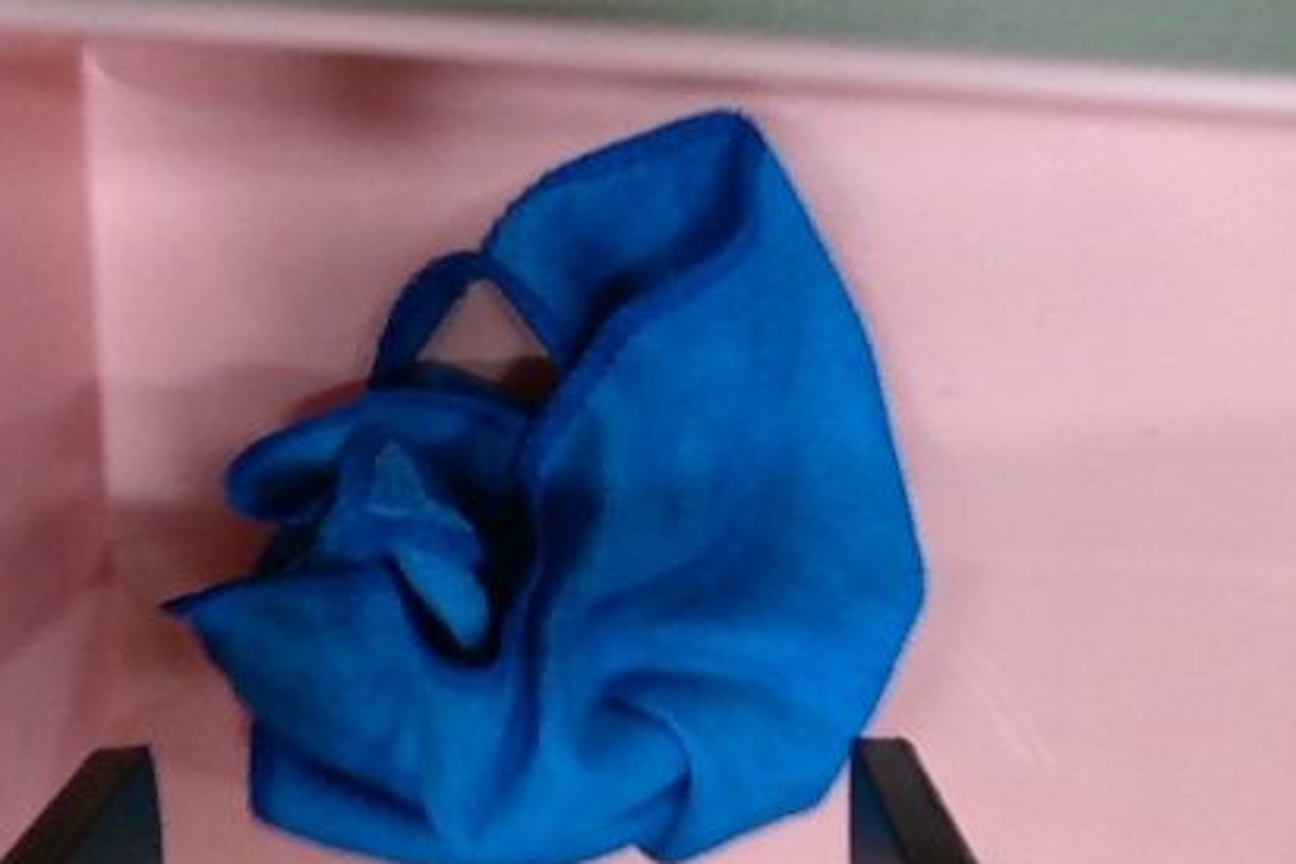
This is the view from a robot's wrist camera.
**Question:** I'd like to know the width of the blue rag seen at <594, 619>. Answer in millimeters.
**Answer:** approx. 142 mm

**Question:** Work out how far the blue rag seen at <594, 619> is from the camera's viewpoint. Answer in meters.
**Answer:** approx. 0.228 m

